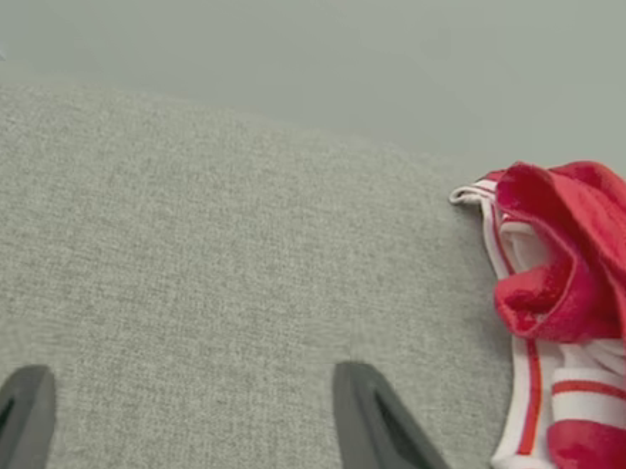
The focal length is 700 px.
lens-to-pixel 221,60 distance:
60.1 centimetres
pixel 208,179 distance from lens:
25.9 centimetres
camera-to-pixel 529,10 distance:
59.8 centimetres
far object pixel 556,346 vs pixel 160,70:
pixel 160,70
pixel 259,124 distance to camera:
31.8 centimetres
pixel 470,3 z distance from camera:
59.2 centimetres
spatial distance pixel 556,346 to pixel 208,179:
12.6 centimetres
